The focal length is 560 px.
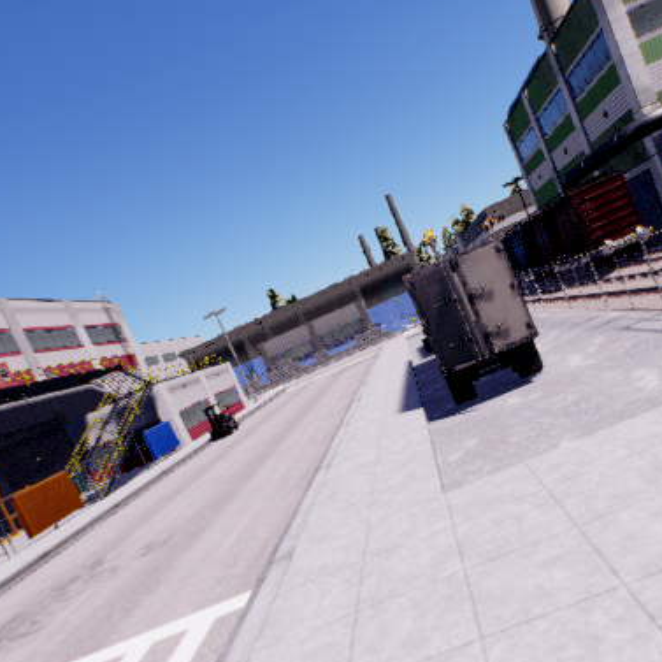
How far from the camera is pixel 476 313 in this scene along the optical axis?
14.7m

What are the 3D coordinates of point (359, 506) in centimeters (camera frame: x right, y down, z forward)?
(51, 302, 932)

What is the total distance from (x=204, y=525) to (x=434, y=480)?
7.67 m

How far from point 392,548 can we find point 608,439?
3.32 m

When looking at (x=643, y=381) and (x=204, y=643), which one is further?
(x=643, y=381)

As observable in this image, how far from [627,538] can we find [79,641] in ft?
30.4

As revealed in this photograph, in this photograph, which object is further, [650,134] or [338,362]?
[338,362]

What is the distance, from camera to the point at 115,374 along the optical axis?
5288 cm

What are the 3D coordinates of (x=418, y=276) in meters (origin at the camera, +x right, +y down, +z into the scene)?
(2.36, -1.35, 14.70)

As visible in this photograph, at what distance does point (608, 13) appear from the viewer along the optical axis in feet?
99.0

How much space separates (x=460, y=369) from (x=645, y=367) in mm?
5203

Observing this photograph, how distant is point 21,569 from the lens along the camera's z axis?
61.2ft

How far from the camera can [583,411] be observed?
1049 centimetres

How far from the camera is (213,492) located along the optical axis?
1846 cm

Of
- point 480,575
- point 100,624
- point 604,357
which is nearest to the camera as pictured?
point 480,575

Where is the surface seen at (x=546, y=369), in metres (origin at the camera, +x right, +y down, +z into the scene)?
(6.24, 1.16, 15.60)

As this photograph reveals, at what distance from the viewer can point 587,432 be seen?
9.30 metres

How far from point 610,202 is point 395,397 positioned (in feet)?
64.1

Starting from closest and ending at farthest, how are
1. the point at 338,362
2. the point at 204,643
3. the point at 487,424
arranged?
the point at 204,643
the point at 487,424
the point at 338,362

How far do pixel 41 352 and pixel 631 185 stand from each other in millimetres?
43296

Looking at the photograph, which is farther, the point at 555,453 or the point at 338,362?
the point at 338,362

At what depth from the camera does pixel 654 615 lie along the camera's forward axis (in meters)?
3.76

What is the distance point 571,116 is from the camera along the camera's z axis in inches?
1534
